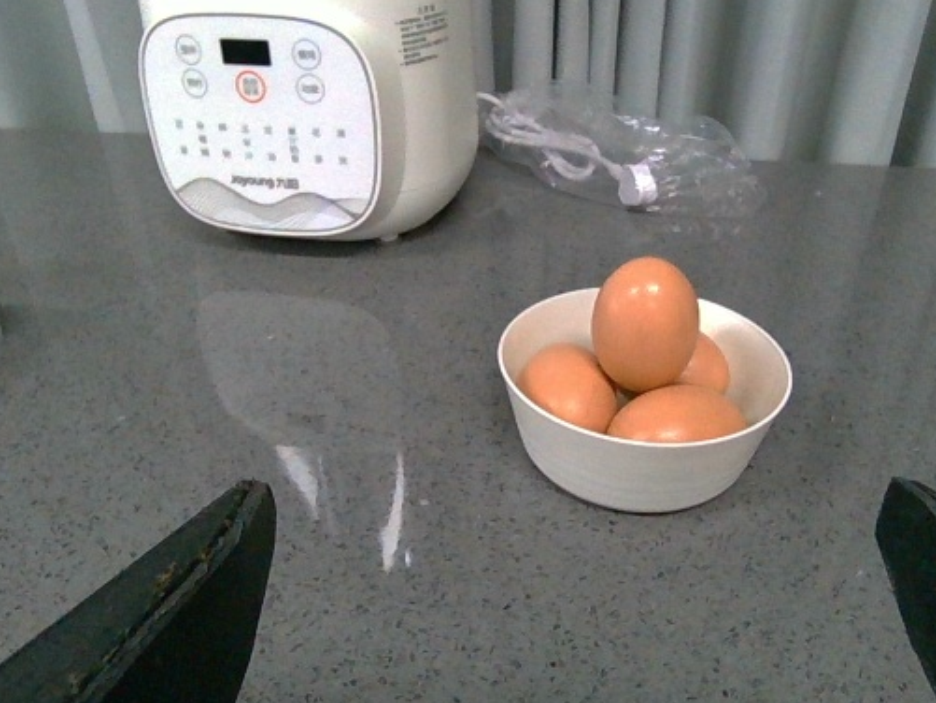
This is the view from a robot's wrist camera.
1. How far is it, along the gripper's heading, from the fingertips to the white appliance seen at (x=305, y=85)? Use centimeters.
36.3 cm.
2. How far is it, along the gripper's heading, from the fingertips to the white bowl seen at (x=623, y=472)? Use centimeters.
13.4 cm.
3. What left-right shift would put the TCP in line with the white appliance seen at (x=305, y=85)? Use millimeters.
Left by 122 mm.
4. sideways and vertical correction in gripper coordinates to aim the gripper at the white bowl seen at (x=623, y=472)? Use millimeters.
Right by 36 mm, then down by 110 mm.
